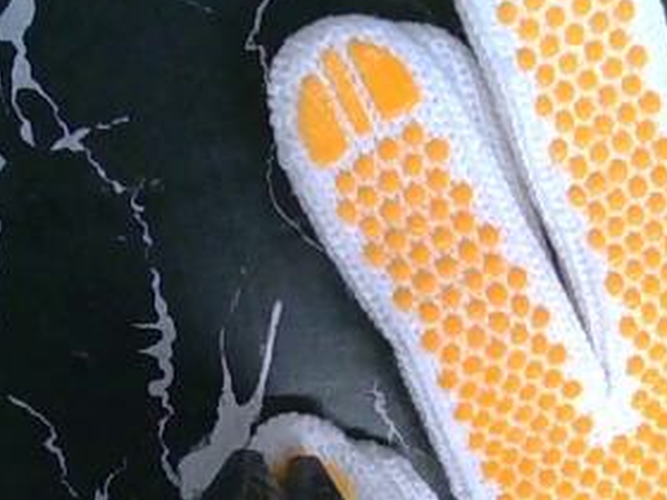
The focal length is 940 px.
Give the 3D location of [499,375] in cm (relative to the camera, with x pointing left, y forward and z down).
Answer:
(-2.5, 14.3, 1.9)

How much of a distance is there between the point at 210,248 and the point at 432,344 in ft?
0.122

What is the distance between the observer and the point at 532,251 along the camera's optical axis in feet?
0.469

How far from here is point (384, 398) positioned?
15.6cm

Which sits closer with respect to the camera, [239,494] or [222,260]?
[239,494]

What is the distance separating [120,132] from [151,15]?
1.7 centimetres

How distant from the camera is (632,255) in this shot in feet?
0.482

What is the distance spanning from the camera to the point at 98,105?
13.9cm

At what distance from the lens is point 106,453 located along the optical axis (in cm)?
14.5

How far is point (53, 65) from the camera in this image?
13.6cm

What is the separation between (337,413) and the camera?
15.5cm

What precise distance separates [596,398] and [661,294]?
1.9cm

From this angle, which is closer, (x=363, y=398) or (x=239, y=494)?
(x=239, y=494)

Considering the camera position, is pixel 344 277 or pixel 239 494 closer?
pixel 239 494

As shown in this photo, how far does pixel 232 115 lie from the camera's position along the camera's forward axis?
0.472 ft

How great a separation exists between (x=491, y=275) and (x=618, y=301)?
0.070 feet

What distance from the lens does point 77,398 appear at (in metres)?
0.143

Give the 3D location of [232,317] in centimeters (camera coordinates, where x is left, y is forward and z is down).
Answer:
(1.6, 14.8, 1.1)

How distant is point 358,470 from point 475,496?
0.019m

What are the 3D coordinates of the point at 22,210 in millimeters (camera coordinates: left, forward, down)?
(46, 138, -6)
